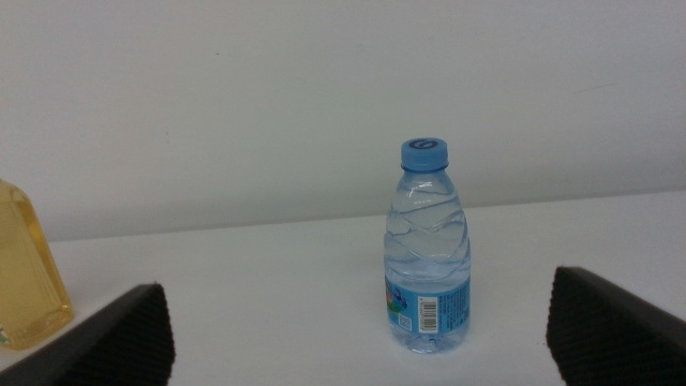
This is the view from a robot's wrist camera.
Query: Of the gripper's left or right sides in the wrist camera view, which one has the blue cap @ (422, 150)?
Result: Right
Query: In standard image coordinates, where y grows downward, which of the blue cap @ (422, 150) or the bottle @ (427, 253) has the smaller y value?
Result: The blue cap
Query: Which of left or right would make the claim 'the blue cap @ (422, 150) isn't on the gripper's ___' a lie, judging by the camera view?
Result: Right
